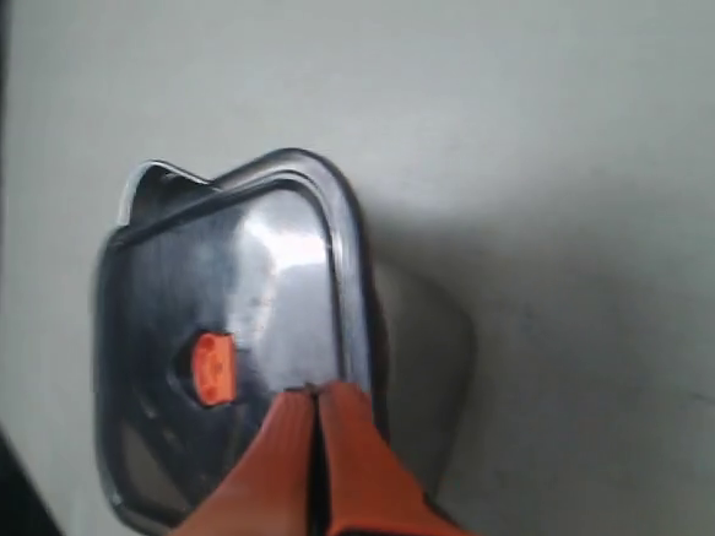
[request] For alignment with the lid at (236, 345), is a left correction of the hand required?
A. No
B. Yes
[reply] B
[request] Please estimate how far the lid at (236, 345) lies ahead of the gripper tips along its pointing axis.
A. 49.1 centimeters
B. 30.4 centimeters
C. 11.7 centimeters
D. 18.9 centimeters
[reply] C
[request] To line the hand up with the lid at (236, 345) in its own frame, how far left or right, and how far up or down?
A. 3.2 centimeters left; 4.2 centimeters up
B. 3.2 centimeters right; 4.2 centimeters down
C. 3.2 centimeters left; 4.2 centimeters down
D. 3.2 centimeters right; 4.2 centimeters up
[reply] C
